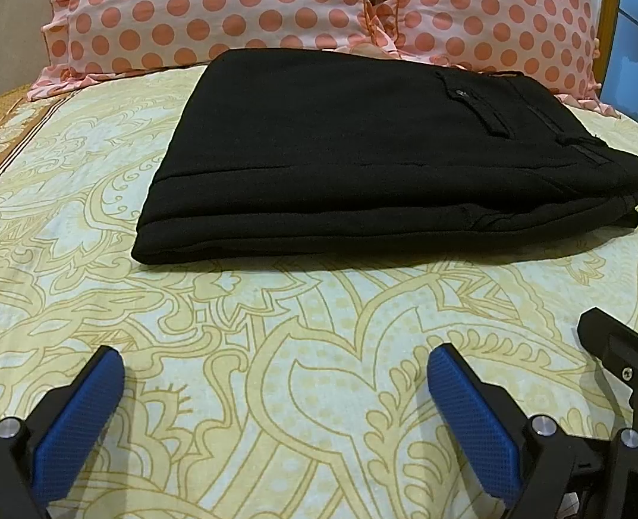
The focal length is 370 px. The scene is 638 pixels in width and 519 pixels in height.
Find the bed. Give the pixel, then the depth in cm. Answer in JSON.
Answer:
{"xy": [220, 372], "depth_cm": 11.0}

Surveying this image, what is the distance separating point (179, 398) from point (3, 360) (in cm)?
7.5

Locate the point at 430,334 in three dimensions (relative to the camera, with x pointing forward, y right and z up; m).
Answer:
(0.128, 0.041, -0.027)

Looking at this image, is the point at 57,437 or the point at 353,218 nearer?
the point at 57,437

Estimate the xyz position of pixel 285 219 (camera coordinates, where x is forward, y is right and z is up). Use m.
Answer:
(0.143, -0.013, 0.016)

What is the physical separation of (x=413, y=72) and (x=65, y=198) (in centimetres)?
28.7

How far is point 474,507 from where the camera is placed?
82mm

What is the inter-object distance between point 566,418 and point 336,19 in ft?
1.527

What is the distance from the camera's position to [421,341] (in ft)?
0.413

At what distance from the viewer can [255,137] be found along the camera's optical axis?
7.17 inches

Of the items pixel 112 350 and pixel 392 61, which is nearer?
pixel 112 350

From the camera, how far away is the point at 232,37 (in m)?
0.377

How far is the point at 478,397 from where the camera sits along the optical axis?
0.083m

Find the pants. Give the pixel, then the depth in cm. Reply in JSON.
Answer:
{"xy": [374, 158], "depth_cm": 17.1}

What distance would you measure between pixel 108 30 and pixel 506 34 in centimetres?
53.2

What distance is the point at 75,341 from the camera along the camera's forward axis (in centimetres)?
10.9

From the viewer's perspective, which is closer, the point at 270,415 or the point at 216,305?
the point at 270,415

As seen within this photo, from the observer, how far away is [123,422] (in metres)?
0.092

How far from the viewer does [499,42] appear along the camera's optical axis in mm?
405
